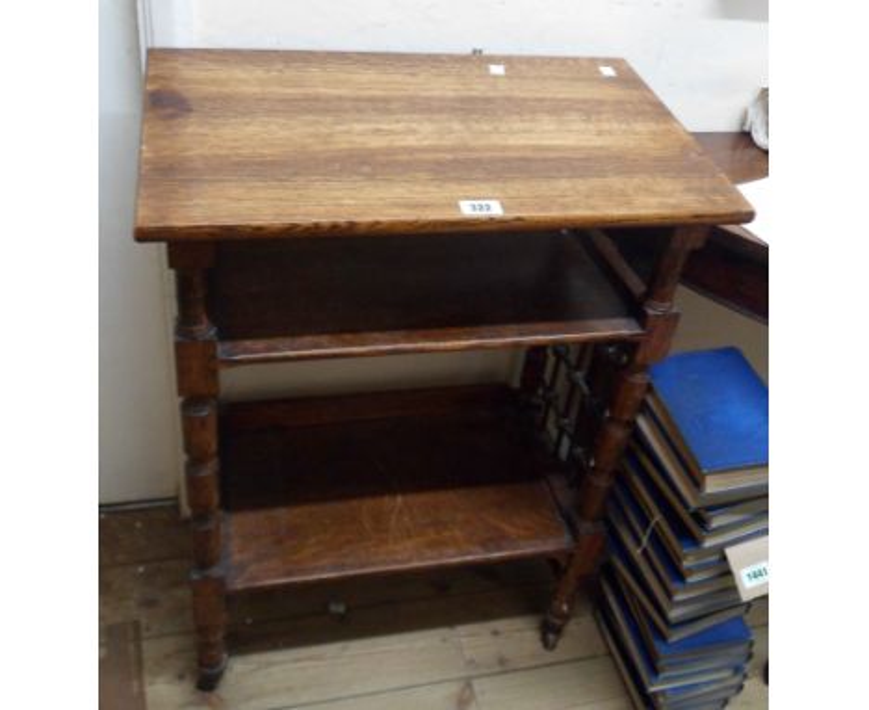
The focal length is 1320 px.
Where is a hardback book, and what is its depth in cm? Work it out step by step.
Location: (682, 651)
Edges: (604, 601), (743, 664)
Size in pixels = sqrt((743 - 604)^2 + (664 - 601)^2) = 153 px
Physical size ≈ 21.5 cm
Distance from the camera = focal length * physical size / size in pixels = 1320 * 21.5 / 153 = 185.5 cm
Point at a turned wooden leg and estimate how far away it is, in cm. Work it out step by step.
Location: (199, 458)
Edges: (188, 249), (214, 688)
Size in pixels = sqrt((214 - 188)^2 + (688 - 249)^2) = 440 px
Physical size ≈ 52.3 cm
Distance from the camera = focal length * physical size / size in pixels = 1320 * 52.3 / 440 = 156.9 cm
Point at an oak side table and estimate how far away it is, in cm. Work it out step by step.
Location: (409, 274)
Edges: (203, 686), (537, 62)
Size in pixels = sqrt((537 - 203)^2 + (686 - 62)^2) = 708 px
Physical size ≈ 87.2 cm
Distance from the camera = focal length * physical size / size in pixels = 1320 * 87.2 / 708 = 162.6 cm
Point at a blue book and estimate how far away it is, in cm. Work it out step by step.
Location: (712, 419)
Edges: (682, 354), (747, 497)
Size in pixels = sqrt((747 - 682)^2 + (497 - 354)^2) = 157 px
Physical size ≈ 20.2 cm
Distance from the camera = focal length * physical size / size in pixels = 1320 * 20.2 / 157 = 169.8 cm
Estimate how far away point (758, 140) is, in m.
1.939
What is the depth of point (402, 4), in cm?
171.4
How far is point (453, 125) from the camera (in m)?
1.572
